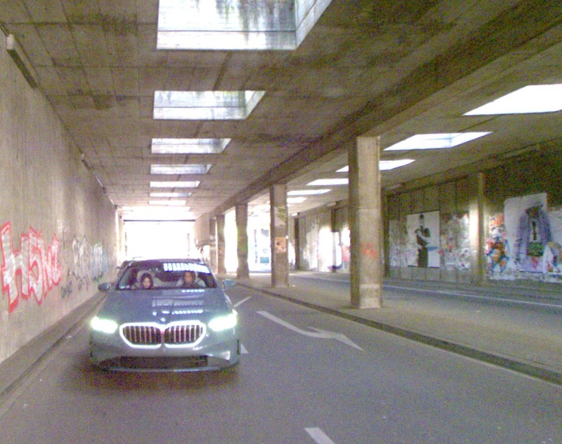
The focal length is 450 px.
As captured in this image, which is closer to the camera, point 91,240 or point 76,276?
point 76,276

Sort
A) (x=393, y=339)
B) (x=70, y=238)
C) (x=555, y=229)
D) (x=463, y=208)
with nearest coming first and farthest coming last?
(x=393, y=339) → (x=70, y=238) → (x=555, y=229) → (x=463, y=208)

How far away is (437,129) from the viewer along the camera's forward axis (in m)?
13.9

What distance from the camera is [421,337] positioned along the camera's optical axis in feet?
27.8

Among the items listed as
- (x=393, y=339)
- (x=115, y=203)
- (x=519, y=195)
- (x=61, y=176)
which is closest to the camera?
(x=393, y=339)

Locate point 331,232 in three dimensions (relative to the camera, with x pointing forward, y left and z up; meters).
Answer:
(34.28, -3.02, -0.79)

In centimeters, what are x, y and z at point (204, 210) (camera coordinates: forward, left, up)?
(3375, 604, 87)

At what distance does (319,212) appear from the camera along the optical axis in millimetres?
36611

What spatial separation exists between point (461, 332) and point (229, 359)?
18.1ft

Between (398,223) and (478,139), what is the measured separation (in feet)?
35.5

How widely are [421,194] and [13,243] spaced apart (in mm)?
21487

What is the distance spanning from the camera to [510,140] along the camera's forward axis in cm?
1653

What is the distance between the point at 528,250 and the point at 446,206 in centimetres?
483

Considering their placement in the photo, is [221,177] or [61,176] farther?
[221,177]

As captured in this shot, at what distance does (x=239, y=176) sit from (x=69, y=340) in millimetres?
11945

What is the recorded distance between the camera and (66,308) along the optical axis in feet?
33.3

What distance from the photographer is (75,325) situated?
942cm

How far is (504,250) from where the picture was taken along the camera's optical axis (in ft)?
65.0

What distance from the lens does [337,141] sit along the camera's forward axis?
12.6 meters

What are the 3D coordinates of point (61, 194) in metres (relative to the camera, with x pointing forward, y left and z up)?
(10.10, 5.42, 0.75)

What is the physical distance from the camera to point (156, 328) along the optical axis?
4865mm

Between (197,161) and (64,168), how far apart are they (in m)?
5.49

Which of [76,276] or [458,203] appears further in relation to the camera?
[458,203]
